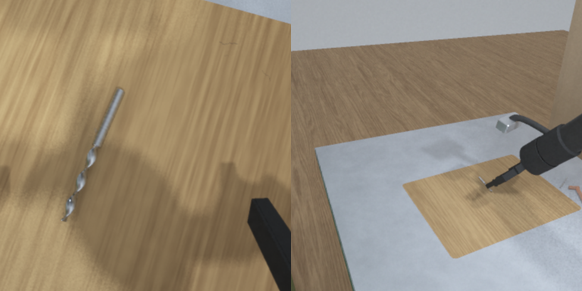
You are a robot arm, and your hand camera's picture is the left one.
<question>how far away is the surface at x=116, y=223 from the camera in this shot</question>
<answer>Roughly 6.4 in from the viewpoint.</answer>
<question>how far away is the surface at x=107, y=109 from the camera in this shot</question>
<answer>Roughly 6.7 in from the viewpoint.</answer>
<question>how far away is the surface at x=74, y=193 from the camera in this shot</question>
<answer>Roughly 6.2 in from the viewpoint.</answer>
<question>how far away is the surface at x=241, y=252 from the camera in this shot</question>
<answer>Roughly 6.3 in from the viewpoint.</answer>
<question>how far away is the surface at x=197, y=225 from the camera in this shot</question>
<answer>Roughly 6.4 in from the viewpoint.</answer>
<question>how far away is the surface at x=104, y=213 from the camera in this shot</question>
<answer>Roughly 6.4 in from the viewpoint.</answer>
